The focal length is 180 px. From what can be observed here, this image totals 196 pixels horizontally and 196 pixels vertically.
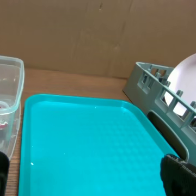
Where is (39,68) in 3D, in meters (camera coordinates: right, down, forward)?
(-0.200, -0.099, 0.585)

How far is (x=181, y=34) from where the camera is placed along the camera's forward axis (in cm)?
68.9

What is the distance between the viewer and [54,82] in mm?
533

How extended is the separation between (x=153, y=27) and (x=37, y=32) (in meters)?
0.397

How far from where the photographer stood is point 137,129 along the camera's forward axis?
1.440ft

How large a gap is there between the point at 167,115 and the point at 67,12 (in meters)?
0.400

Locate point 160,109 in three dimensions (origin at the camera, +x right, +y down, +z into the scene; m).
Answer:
(0.154, 0.028, 0.459)

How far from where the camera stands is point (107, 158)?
0.329 meters

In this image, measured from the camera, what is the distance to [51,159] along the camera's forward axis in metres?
0.287

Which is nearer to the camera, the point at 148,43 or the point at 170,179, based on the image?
the point at 170,179

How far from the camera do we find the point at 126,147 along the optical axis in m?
0.371

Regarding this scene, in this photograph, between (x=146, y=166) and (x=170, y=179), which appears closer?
(x=170, y=179)

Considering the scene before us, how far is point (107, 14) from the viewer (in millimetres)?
564

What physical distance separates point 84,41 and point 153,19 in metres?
0.248

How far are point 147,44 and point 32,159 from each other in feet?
1.860

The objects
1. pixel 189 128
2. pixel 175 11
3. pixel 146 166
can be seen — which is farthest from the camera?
pixel 175 11

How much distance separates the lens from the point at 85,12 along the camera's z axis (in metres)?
0.539
